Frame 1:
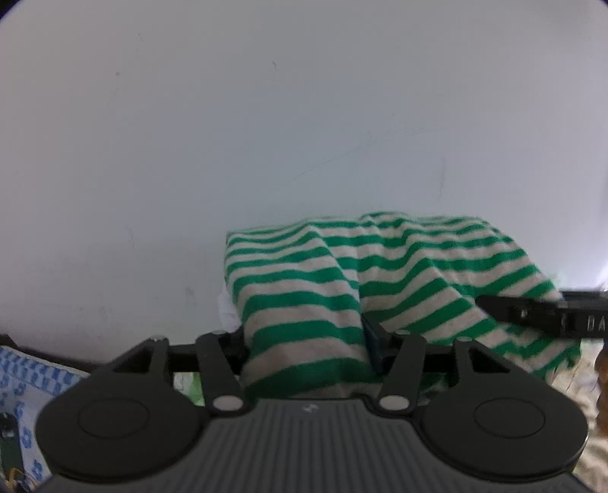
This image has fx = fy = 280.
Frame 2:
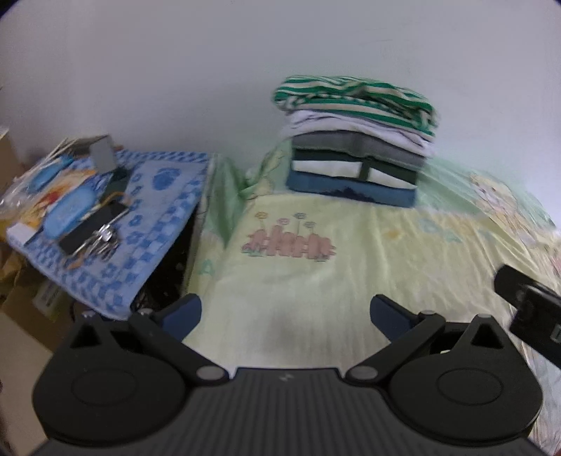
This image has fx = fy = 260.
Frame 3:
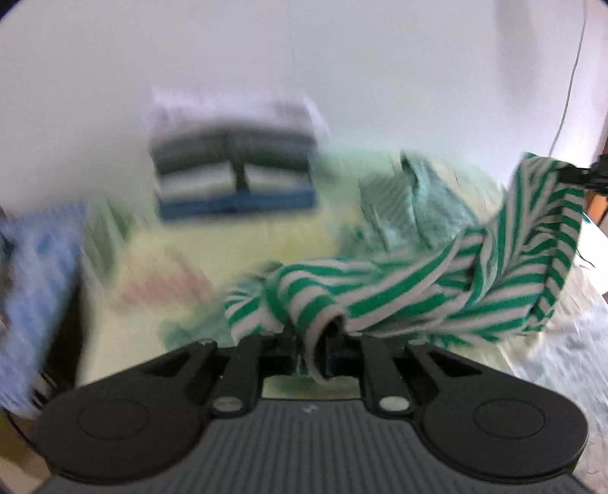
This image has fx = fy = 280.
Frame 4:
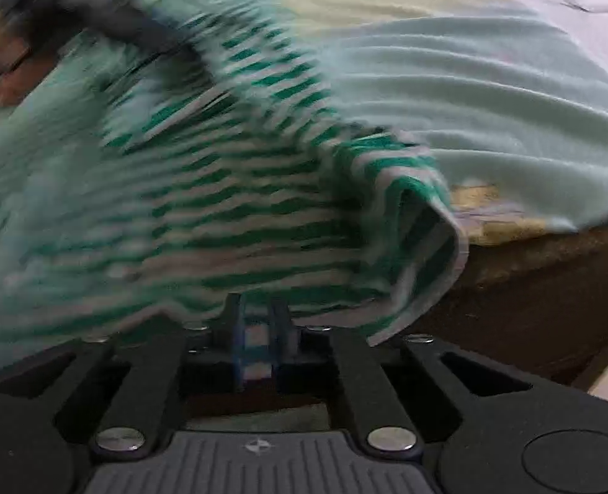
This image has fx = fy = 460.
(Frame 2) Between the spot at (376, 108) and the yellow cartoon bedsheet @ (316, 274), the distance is 26.2 cm.
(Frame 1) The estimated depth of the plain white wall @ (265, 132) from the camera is 23.8 cm.
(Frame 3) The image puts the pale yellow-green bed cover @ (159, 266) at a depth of 33.1 cm.
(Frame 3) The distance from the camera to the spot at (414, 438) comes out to 5.0 cm.
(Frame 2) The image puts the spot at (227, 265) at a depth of 35.5 cm.
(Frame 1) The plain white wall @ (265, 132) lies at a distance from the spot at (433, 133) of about 17.6 cm.
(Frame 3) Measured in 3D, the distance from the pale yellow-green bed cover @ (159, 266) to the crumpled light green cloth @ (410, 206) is 35.2 cm.
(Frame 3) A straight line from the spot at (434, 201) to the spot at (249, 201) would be 27.4 cm long.
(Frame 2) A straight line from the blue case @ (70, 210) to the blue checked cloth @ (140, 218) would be 19.1 cm long.
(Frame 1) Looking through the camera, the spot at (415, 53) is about 21.1 cm away.
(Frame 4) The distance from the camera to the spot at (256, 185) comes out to 27.0 cm.
